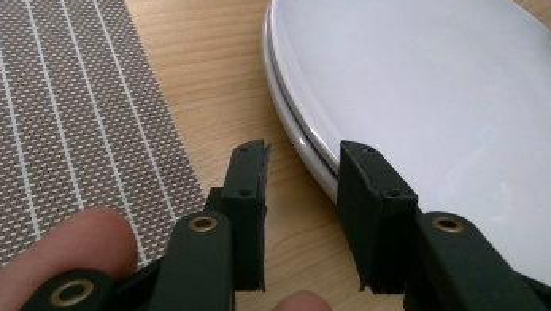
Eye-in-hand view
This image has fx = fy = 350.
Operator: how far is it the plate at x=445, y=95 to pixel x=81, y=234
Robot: 17.8 centimeters
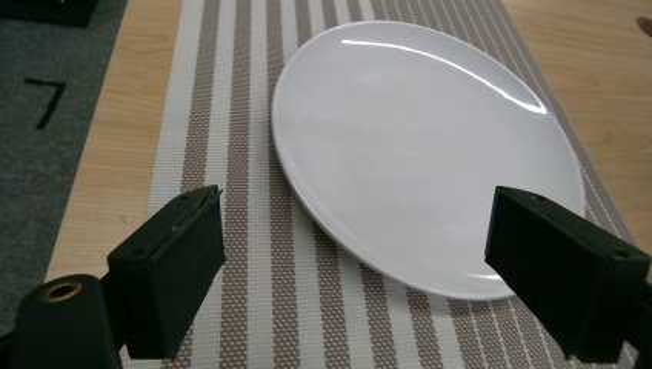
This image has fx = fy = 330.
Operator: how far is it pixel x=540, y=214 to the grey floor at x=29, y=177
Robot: 105.1 centimeters
